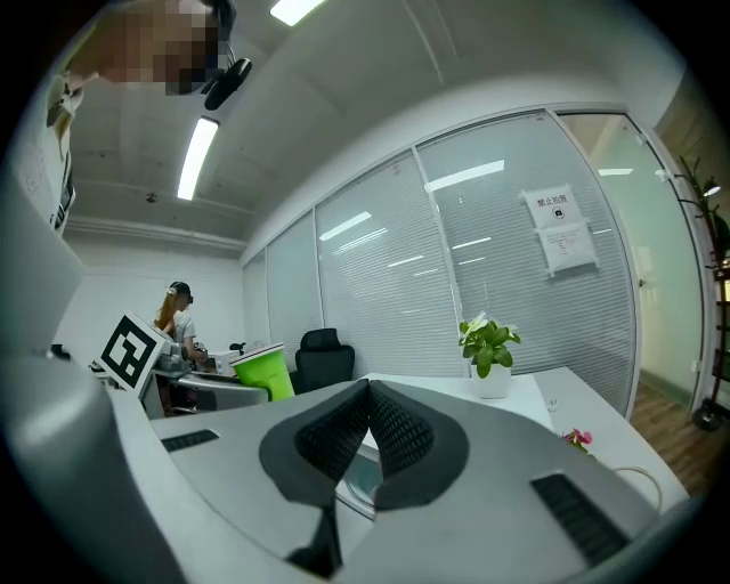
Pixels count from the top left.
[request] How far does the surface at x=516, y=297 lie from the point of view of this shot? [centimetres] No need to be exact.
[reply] Roughly 75 centimetres
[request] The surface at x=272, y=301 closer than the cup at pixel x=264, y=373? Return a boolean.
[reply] False
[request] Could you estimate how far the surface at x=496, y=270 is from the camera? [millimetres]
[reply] Roughly 810 millimetres
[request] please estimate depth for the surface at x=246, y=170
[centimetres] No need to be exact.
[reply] Roughly 208 centimetres
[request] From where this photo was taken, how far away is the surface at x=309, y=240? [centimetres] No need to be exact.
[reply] Roughly 170 centimetres
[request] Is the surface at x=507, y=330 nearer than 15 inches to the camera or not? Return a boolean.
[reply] True
